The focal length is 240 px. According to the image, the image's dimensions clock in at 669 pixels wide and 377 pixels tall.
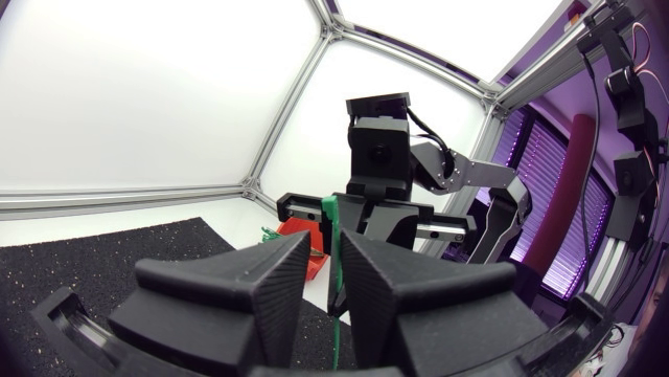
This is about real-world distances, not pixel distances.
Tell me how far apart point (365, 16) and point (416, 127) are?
43.4cm

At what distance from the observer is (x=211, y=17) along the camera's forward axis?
1.379ft

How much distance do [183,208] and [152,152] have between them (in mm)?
185

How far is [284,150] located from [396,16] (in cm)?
64.2

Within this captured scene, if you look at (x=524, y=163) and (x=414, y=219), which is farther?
(x=524, y=163)

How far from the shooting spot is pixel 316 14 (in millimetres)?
749

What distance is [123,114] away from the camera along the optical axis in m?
0.35

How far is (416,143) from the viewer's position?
0.26 meters

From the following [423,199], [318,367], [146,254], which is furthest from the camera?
[423,199]

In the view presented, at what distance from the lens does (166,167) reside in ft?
1.76

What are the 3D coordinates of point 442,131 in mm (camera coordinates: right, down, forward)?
(424, -142, 771)

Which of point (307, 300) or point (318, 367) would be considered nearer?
point (318, 367)

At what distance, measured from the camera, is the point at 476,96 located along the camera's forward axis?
0.72 metres

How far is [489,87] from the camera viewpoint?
65.3 cm

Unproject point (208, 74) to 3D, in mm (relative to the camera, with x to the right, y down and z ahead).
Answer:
(-297, -246, 521)

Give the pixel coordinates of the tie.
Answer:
[329, 214]

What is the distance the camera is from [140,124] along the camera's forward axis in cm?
40.4

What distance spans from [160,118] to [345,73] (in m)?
0.68
